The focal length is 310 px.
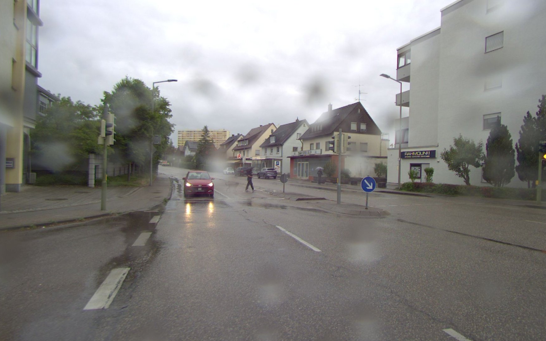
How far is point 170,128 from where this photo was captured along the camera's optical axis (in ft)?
122

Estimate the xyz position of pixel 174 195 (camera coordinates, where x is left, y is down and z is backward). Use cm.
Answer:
(533, 130, -1661)

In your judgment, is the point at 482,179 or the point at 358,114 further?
the point at 358,114

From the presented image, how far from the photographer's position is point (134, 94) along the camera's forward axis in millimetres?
24196

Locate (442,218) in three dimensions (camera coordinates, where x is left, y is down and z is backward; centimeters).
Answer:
(-538, 147, -1001)

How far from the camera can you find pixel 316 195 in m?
17.0

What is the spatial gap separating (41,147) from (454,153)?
2808cm

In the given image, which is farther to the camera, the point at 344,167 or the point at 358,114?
the point at 358,114

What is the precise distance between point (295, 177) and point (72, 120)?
2730 centimetres

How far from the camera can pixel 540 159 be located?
18.7 m

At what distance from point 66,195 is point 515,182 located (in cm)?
2596

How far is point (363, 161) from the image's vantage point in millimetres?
40347

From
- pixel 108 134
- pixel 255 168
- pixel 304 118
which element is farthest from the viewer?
pixel 255 168

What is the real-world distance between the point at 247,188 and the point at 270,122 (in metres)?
53.1

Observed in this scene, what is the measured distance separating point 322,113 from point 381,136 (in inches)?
404

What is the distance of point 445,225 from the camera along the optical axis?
29.5 ft

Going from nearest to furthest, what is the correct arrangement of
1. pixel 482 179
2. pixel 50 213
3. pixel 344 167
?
1. pixel 50 213
2. pixel 482 179
3. pixel 344 167

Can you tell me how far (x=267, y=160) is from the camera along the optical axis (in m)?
58.6

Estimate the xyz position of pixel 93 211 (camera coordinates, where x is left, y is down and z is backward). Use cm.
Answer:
(562, 125, -959)

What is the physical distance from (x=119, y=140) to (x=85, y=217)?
49.1 feet

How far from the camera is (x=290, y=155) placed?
164 feet

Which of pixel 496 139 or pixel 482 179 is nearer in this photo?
pixel 496 139

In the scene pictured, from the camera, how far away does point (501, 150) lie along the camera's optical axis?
61.6 ft
